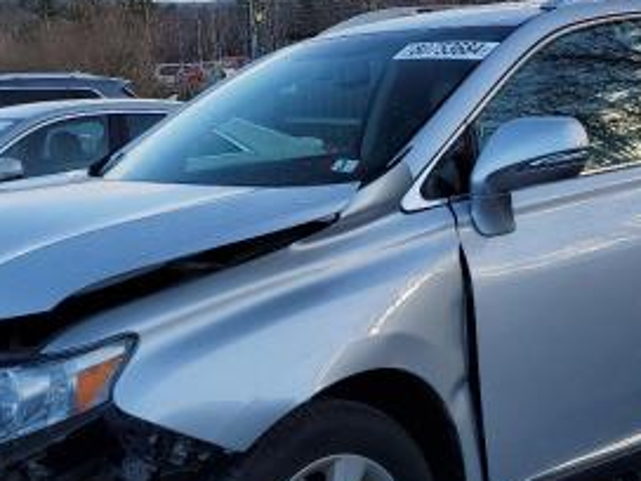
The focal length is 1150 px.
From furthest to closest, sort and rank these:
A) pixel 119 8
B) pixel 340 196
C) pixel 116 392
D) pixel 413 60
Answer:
pixel 119 8, pixel 413 60, pixel 340 196, pixel 116 392

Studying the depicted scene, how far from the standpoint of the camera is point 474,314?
307 centimetres

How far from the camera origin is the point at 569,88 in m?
3.62

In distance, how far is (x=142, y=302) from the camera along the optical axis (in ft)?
8.98

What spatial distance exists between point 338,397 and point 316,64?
4.85ft

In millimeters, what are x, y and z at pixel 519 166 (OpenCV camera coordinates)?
(535, -197, 3111)

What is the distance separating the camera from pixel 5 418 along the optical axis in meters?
2.58

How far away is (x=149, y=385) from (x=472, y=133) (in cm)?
126

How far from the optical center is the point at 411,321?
2943 mm

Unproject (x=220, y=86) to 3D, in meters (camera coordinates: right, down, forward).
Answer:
(-0.38, -0.58, 4.52)

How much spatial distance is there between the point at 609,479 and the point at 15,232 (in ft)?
6.23

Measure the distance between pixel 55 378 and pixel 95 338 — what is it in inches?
5.0

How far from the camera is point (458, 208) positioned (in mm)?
3163

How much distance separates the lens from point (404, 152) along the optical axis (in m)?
3.22

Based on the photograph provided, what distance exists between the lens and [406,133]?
331cm

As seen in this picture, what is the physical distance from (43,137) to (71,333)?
5264 millimetres

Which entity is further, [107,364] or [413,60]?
[413,60]

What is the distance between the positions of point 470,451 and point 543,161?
0.81 m

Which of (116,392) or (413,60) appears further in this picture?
(413,60)

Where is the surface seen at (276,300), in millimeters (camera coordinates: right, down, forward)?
(-105, 146, 2792)

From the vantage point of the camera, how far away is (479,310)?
3.08 meters

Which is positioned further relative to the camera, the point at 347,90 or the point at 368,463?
the point at 347,90

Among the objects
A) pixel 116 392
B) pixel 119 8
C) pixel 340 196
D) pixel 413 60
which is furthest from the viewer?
pixel 119 8
